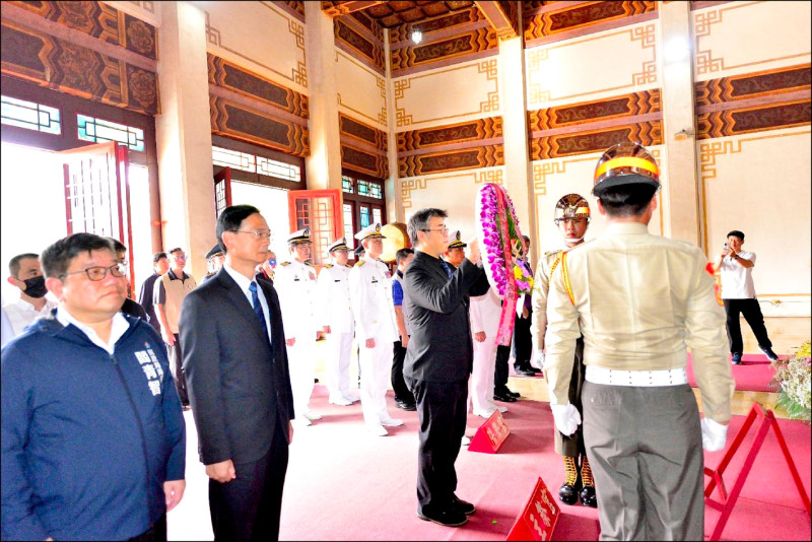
<question>From this vantage point, how far off is the dark trousers at <438, 439>? Answer in m.</question>
<answer>3.14</answer>
<question>From this vantage point, how far off is the flower wreath? Answer in m.</question>
<answer>2.46</answer>
<question>From this vantage point, how far off is the point at <607, 283>? Answer in m.</question>
<answer>2.11</answer>
<question>From this vantage point, how far off is the point at <93, 275>? Answer in m.</question>
<answer>1.98</answer>
<question>From this vantage point, how far off is the point at <42, 435>? Answer in m.</question>
<answer>1.86</answer>
